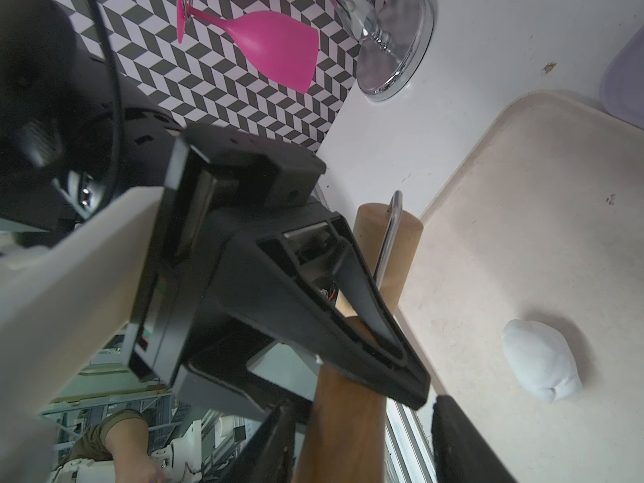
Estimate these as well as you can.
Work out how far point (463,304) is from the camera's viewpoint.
27.5cm
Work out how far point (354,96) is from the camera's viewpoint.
51.8cm
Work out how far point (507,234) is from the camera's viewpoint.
25.2cm
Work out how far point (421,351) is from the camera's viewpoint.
30.4cm
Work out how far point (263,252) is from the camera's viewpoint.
7.7cm
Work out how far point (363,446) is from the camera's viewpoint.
7.4cm
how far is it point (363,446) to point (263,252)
5.8cm
